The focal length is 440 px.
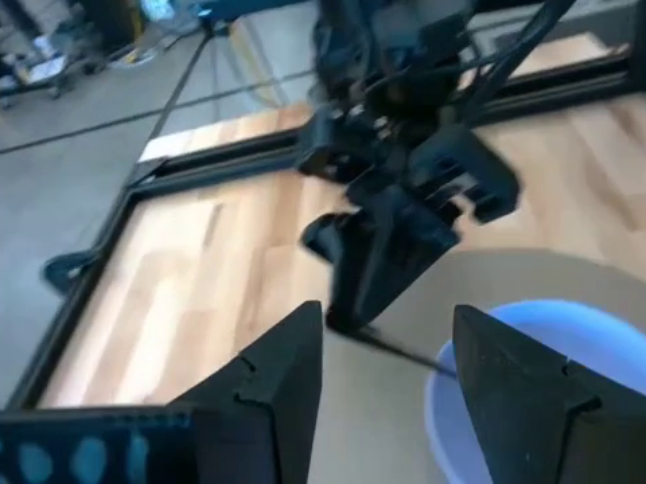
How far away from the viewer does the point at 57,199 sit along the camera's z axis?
260.5 centimetres

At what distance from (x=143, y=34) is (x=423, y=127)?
14.434 ft

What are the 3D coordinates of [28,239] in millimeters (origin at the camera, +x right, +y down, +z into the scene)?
(-1550, -10, 2396)

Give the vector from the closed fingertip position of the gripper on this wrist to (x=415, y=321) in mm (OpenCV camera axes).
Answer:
(68, 54, 291)

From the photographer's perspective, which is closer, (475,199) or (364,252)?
(475,199)

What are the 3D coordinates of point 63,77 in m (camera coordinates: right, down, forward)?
(-2.249, -1.435, 3.936)

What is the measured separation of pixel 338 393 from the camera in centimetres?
37.6

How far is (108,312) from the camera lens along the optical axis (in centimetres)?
53.8

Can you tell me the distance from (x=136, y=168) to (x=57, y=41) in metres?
4.060

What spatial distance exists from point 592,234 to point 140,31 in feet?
14.586

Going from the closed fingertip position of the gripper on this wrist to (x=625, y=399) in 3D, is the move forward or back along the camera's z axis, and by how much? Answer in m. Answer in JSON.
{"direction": "back", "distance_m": 0.050}

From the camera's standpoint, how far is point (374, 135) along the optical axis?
29.0 centimetres

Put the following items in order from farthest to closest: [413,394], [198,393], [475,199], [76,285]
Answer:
1. [76,285]
2. [413,394]
3. [475,199]
4. [198,393]

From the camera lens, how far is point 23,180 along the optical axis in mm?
2910

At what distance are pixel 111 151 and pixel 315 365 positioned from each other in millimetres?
3120

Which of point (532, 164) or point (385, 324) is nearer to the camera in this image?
point (385, 324)

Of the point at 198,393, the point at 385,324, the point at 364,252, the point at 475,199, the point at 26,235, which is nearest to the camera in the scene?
the point at 198,393

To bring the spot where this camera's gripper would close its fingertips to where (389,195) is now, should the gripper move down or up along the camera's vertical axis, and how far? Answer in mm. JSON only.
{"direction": "up", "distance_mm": 48}

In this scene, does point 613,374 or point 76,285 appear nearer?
point 613,374

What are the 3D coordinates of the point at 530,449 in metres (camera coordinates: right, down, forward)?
(0.033, 0.033, 0.067)

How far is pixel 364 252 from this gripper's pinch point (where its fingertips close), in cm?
20.1

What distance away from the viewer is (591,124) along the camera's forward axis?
507 mm

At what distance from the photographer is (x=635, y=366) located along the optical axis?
26.3 centimetres

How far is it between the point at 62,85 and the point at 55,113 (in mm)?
539

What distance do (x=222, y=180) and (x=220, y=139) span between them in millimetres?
113

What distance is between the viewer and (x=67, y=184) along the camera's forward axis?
2.698 meters

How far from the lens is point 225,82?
119.37 inches
